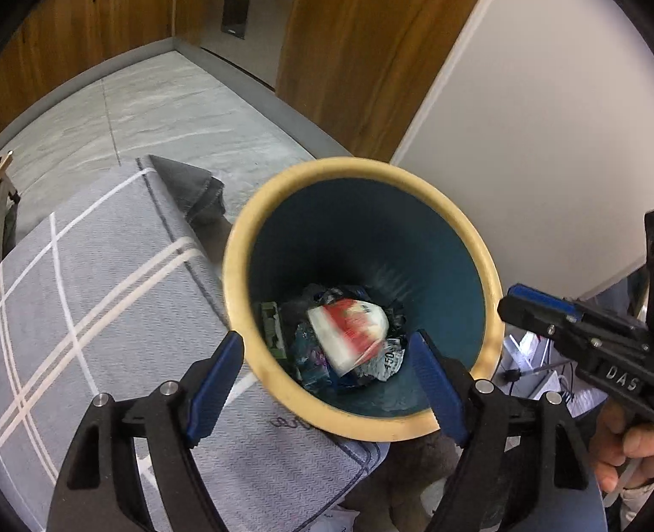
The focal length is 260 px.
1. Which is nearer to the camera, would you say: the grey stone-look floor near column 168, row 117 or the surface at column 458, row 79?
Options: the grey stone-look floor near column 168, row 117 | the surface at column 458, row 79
the surface at column 458, row 79
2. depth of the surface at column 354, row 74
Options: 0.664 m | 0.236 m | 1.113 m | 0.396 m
0.396 m
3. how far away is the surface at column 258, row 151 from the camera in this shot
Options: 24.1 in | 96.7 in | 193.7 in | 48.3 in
24.1 in
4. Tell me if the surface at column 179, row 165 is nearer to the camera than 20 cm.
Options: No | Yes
No
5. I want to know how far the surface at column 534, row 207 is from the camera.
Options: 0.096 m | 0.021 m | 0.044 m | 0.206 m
0.206 m
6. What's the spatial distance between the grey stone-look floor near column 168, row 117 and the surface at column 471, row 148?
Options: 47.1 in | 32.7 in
32.7 in
